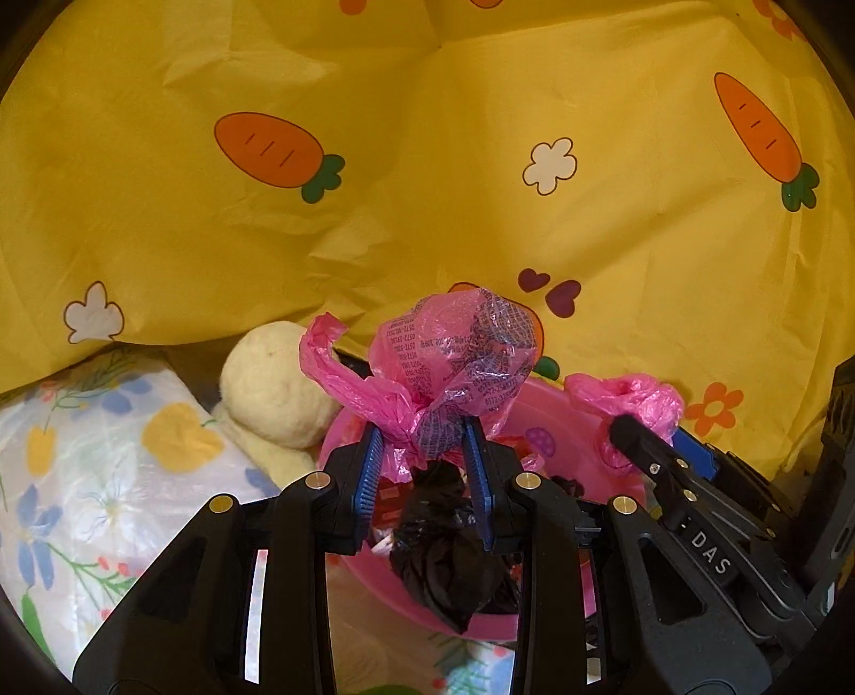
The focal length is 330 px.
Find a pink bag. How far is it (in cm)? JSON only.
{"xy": [461, 355], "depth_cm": 10.4}
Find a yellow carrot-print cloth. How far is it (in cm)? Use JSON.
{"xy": [642, 172], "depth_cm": 23.7}
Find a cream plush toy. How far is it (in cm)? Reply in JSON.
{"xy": [271, 409], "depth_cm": 28.4}
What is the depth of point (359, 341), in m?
0.507
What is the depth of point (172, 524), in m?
0.157
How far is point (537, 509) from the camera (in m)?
0.067
